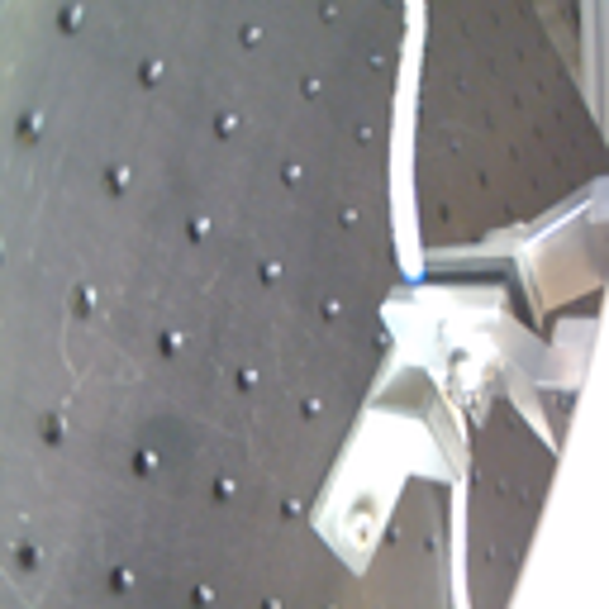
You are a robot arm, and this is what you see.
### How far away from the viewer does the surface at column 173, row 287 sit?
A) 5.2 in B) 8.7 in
A)

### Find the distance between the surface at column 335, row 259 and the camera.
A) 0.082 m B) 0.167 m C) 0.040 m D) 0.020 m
B)

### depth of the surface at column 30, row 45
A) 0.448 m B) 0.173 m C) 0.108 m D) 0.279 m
C)

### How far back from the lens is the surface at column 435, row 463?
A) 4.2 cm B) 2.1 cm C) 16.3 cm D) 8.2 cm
C)

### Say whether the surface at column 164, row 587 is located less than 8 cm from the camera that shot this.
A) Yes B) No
B)

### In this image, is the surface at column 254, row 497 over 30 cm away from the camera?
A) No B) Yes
A)

